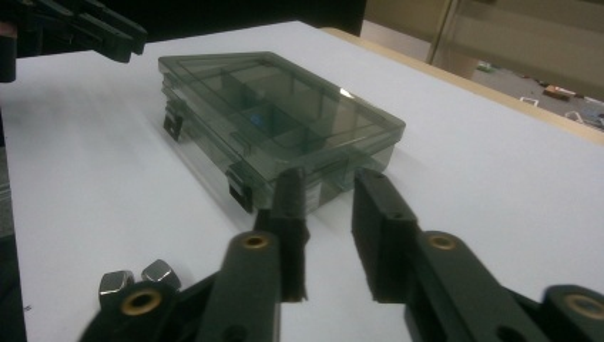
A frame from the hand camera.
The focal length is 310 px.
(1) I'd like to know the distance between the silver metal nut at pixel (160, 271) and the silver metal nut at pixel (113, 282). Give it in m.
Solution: 0.023 m
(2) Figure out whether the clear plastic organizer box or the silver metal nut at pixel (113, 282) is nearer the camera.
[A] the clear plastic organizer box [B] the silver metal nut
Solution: [B]
